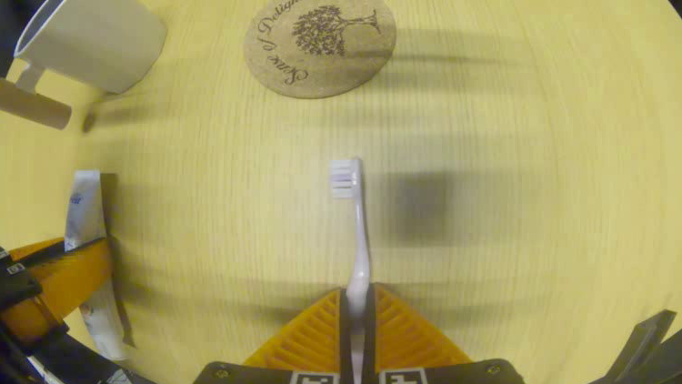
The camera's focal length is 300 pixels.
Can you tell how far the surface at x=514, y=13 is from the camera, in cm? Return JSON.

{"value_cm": 15.0}

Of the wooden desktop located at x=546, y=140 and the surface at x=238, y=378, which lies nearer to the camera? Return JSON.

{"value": "surface at x=238, y=378"}

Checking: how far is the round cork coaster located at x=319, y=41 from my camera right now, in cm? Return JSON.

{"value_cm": 15.8}

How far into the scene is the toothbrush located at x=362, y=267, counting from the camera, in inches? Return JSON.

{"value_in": 5.9}

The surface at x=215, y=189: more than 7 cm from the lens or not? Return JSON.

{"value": true}

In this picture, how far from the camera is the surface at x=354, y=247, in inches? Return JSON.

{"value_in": 6.1}

